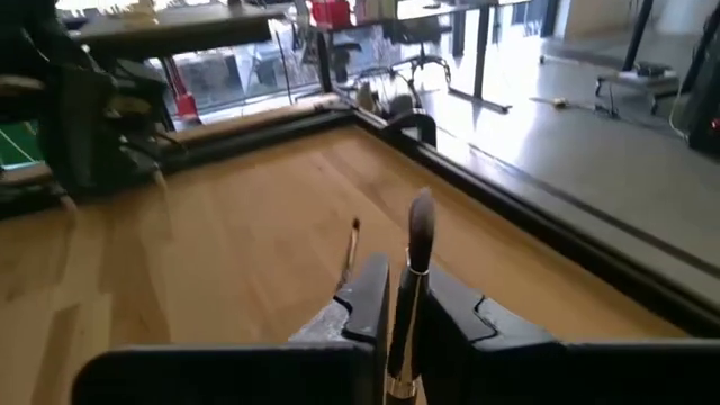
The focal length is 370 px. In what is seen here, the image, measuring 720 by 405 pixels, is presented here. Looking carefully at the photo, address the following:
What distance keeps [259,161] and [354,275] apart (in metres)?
0.284

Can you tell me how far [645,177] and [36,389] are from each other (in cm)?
257.6

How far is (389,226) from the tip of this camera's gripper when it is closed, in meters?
0.272

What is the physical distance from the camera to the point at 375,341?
0.196 ft

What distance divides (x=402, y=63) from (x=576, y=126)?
1.616 metres

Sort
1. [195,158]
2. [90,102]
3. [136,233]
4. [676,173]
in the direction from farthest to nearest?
[676,173] → [195,158] → [136,233] → [90,102]

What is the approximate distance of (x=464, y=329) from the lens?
6.3 centimetres

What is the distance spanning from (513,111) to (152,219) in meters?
3.078

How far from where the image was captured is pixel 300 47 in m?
3.046

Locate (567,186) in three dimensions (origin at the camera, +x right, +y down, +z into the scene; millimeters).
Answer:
(1125, -93, 2046)

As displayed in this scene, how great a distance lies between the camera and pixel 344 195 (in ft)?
1.440

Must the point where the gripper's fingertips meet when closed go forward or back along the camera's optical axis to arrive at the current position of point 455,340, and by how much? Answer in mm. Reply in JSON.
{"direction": "back", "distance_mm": 44}

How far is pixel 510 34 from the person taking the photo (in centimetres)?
440.2

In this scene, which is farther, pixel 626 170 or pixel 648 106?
pixel 648 106

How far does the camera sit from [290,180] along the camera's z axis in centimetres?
48.1

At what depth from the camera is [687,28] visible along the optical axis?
347.2cm

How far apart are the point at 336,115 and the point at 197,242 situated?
13.27 inches

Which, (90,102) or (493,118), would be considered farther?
(493,118)

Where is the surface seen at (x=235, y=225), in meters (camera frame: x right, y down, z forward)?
(-0.145, 0.025, 0.402)

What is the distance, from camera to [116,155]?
475 millimetres

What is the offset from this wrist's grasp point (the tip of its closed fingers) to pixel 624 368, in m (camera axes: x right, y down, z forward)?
(0.014, -0.002, -0.074)

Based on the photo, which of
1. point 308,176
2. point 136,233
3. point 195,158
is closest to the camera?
point 136,233

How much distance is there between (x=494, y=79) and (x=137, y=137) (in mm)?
3759

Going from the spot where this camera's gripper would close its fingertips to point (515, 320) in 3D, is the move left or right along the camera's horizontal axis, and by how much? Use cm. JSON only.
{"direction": "right", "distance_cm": 1.6}

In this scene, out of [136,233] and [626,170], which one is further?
[626,170]

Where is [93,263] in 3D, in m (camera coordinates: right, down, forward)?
(-0.274, 0.061, 0.363)

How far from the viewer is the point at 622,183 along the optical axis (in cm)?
202.7
